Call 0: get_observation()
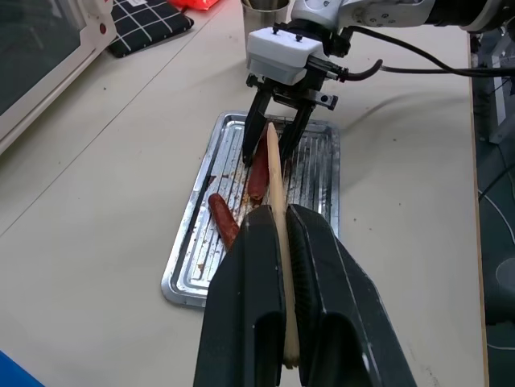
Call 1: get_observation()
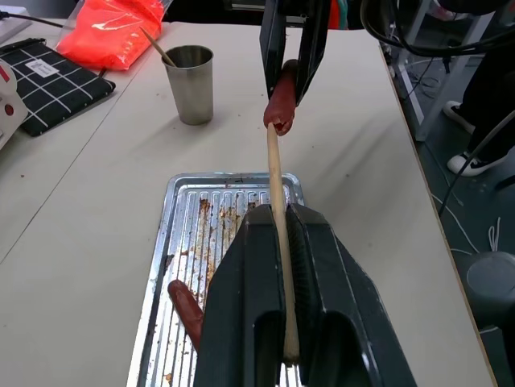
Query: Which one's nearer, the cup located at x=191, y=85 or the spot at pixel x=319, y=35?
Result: spot at pixel x=319, y=35
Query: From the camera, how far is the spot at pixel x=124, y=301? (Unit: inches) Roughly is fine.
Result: 10
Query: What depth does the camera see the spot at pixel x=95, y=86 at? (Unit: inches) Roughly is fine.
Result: 18
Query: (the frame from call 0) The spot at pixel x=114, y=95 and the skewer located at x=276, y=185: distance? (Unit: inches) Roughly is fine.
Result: 14
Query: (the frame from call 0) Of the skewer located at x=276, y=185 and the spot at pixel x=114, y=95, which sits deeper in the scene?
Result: spot at pixel x=114, y=95
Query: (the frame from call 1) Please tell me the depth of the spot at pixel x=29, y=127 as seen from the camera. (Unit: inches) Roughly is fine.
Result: 16
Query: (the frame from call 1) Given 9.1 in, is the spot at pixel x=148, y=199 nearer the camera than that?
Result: No
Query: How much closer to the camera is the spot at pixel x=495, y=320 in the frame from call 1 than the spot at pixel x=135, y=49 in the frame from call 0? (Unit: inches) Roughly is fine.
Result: 3
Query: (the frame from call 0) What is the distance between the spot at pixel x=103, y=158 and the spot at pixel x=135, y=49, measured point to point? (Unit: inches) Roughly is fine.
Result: 8
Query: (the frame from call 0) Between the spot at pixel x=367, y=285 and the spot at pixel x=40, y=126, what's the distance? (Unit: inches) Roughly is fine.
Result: 16
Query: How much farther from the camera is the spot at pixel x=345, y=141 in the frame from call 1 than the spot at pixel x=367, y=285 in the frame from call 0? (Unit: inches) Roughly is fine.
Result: 13
